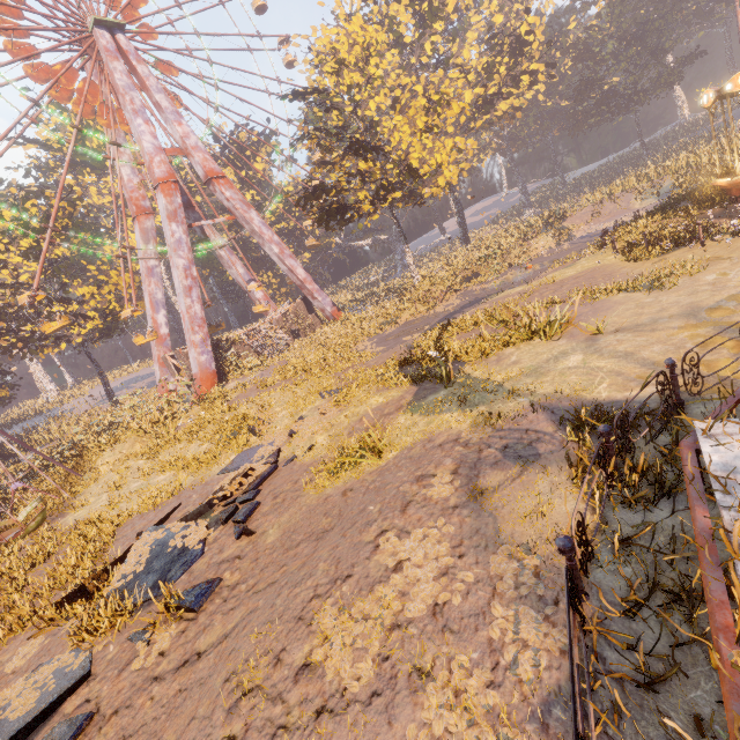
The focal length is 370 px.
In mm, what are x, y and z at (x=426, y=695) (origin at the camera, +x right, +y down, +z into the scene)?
(520, 3015, 3428)

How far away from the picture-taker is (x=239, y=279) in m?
38.2

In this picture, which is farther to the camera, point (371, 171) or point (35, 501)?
point (371, 171)

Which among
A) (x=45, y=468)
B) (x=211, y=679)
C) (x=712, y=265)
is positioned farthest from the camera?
(x=45, y=468)

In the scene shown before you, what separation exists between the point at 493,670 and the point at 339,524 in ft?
12.7

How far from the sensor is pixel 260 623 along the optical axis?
16.7 ft

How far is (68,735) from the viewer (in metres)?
4.86

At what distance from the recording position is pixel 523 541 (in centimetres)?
461

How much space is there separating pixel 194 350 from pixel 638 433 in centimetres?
2670

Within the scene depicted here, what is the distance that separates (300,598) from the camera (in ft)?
17.1

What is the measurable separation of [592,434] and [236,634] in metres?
6.23

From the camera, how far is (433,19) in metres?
35.5

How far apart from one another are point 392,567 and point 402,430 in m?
4.51

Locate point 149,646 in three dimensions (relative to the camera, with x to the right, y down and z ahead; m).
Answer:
(-3.57, 4.49, 6.00)

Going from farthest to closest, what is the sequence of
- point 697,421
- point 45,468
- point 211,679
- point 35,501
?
1. point 45,468
2. point 35,501
3. point 211,679
4. point 697,421

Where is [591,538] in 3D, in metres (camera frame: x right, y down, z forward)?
(2.47, 1.87, 4.12)

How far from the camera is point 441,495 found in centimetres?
603

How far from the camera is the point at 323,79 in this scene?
82.2ft

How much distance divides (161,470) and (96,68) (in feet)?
112

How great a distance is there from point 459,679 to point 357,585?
74.4 inches

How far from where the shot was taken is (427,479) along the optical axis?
262 inches

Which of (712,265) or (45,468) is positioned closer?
(712,265)

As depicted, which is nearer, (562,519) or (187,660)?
(562,519)
